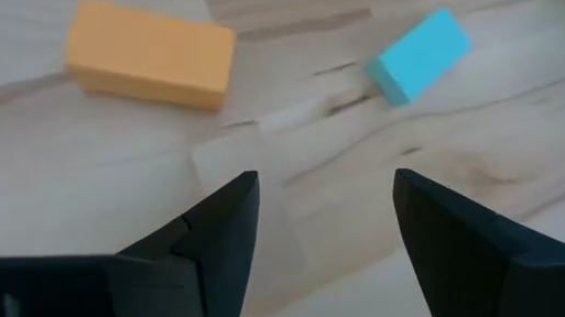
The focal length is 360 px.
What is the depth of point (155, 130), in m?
0.163
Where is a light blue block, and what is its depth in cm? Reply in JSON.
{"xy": [420, 54], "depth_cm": 19.7}
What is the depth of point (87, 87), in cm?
15.3
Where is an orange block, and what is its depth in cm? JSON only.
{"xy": [152, 53], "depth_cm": 14.0}
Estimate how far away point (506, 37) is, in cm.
23.9
